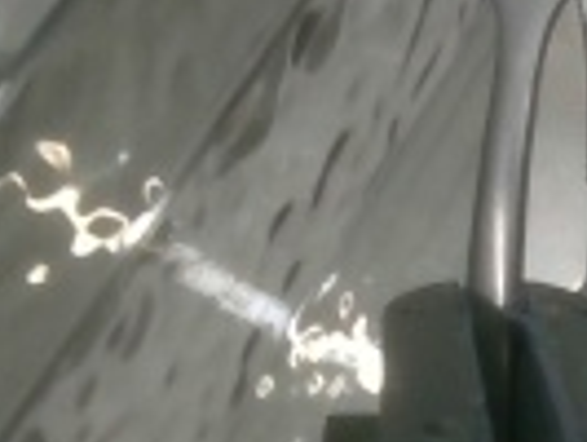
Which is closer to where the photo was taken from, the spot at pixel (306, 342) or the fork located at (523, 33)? The fork located at (523, 33).
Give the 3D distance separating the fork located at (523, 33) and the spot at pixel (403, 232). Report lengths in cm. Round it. Looks like 15 cm.
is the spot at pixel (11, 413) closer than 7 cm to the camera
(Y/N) N
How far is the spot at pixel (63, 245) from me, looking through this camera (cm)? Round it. Depth: 21 cm.
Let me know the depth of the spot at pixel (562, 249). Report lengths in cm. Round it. Around 22 cm.
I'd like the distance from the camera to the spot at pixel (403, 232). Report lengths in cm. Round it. I'd estimate 24 cm.
